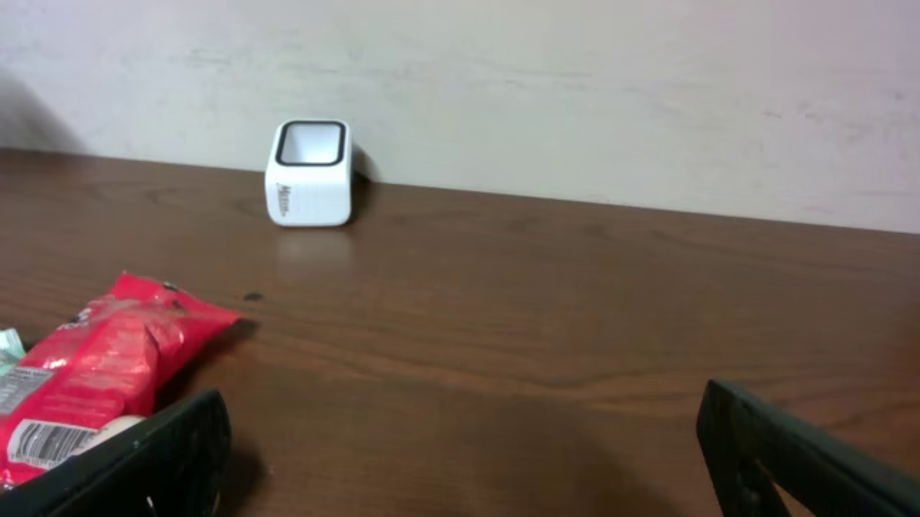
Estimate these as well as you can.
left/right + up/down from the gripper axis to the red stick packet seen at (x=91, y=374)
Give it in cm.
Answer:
left by 21.1 / down by 10.1
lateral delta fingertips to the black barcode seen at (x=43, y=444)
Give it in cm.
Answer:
left by 20.8
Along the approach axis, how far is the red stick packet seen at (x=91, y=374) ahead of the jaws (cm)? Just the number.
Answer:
14.0
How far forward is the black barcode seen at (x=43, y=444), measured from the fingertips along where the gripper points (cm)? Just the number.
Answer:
9.9
